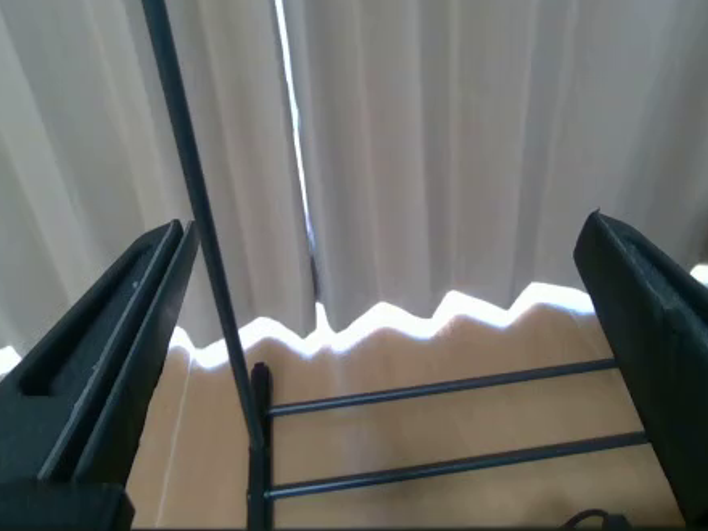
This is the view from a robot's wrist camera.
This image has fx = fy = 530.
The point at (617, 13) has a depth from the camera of 0.75 m.
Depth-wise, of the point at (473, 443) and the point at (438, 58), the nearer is the point at (438, 58).
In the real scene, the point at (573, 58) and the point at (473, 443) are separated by 0.65 m, point to point.
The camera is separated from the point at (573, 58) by 0.78 m.
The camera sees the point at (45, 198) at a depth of 0.85 m.
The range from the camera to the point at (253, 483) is 0.87 m.
